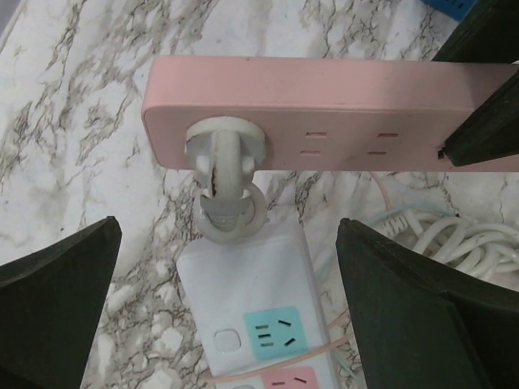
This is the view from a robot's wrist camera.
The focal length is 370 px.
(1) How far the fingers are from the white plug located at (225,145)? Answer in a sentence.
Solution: The white plug located at (225,145) lies roughly 0.038 metres from the fingertips.
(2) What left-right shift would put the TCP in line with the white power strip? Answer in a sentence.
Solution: The arm's lateral step to align the jaws with the white power strip is 0.009 metres right.
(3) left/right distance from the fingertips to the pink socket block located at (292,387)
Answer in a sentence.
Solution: With respect to the gripper tips, the lateral displacement of the pink socket block located at (292,387) is 0.036 metres right.
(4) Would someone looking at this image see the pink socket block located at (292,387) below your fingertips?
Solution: Yes.
